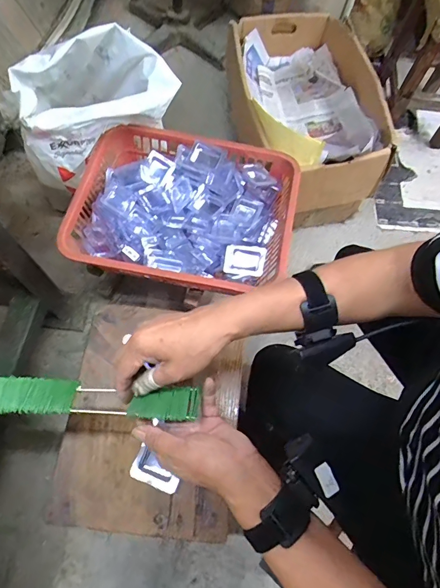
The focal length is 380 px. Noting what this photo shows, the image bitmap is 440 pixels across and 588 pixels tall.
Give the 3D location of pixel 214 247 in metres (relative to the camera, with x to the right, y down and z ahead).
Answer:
(-0.014, -0.114, 0.933)

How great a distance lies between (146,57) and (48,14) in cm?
104.5

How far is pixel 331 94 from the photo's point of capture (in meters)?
1.428

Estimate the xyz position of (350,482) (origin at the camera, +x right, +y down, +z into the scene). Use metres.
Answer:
(0.198, 0.285, 0.571)

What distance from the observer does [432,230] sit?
1371 mm

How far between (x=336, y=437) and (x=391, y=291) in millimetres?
295

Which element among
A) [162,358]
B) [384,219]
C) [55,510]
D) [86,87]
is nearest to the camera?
[162,358]

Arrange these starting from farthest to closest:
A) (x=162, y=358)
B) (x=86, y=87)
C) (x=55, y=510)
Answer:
(x=86, y=87)
(x=55, y=510)
(x=162, y=358)

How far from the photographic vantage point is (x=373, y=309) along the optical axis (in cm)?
38.6

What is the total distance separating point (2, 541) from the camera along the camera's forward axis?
864 millimetres

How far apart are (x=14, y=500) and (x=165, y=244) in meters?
0.712

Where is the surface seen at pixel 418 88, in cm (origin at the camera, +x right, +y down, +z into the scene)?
(76.3, -78.8, 144.6)

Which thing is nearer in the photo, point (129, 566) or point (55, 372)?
point (129, 566)

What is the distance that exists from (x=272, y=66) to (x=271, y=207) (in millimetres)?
954

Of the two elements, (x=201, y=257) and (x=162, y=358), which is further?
(x=201, y=257)

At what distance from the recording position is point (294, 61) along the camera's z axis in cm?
153.9

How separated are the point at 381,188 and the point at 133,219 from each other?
979mm

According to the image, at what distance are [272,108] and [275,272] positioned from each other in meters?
0.936

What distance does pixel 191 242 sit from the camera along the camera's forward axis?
91.2cm

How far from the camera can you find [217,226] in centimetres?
92.7

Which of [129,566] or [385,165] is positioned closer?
[129,566]

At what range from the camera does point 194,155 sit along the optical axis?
94.8cm

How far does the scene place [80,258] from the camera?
782mm
